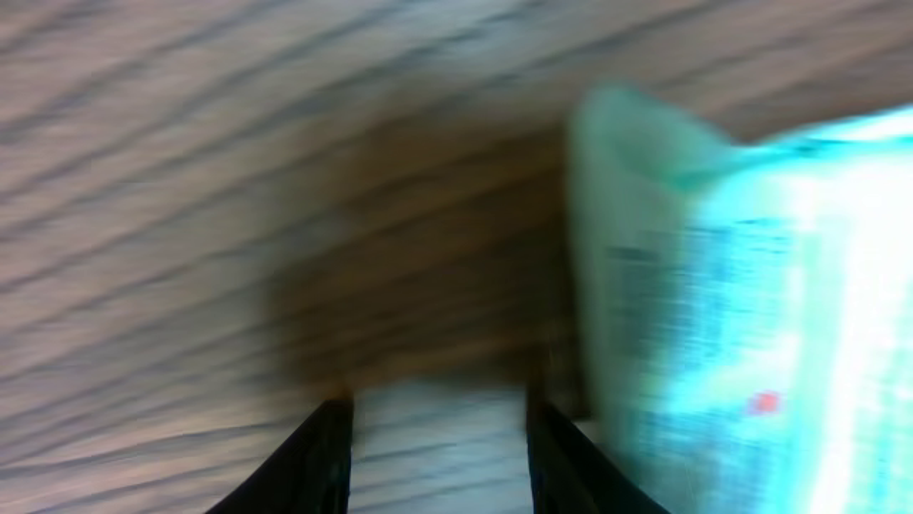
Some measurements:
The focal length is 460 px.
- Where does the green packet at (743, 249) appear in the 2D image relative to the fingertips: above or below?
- above
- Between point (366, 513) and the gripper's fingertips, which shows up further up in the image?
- the gripper's fingertips
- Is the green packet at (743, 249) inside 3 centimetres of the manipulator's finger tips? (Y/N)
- N
